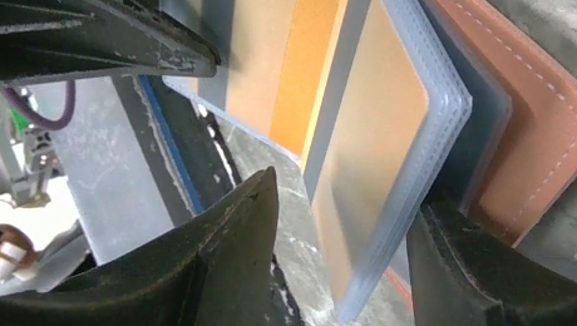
what depth is the spot at pixel column 255, row 255 at
Roughly is fine. Spell it out.
twelve centimetres
Would you say the spot at pixel column 162, row 43 is behind the spot at pixel column 447, row 276, depth-wise, from the camera's view? (yes/no)
yes
Do you think the spot at pixel column 373, row 183 or the spot at pixel column 126, row 199 is closer to the camera?
the spot at pixel column 373, row 183
Of the two, the spot at pixel column 572, row 324 and the spot at pixel column 501, row 275, which one is farther back?
the spot at pixel column 501, row 275
